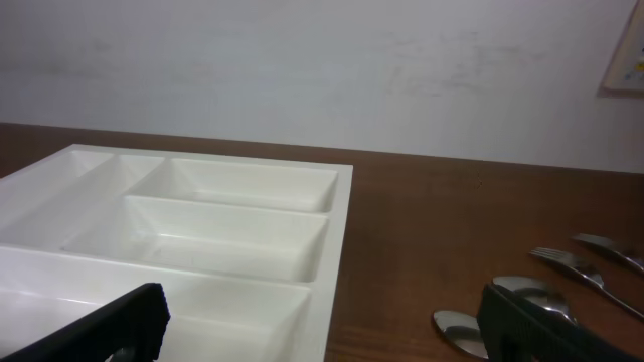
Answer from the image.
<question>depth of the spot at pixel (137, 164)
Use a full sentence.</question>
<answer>The distance from the camera to the spot at pixel (137, 164) is 472 mm.</answer>
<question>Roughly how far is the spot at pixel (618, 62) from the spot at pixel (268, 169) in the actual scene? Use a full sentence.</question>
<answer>The segment joining the spot at pixel (618, 62) and the spot at pixel (268, 169) has a length of 554 mm.</answer>
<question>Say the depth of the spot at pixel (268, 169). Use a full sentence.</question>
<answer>As far as I can tell, the spot at pixel (268, 169) is 449 mm from the camera.</answer>
